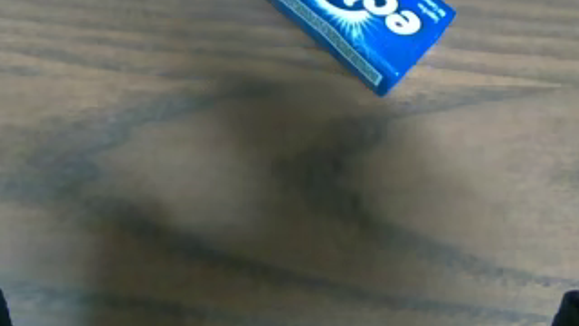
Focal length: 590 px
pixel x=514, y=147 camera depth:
0.220 meters
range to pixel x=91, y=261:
0.194 meters
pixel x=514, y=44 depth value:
0.232 meters
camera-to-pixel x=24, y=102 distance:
0.206 meters
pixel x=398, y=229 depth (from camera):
0.207 meters
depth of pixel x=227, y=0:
0.225 meters
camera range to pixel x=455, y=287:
0.204 meters
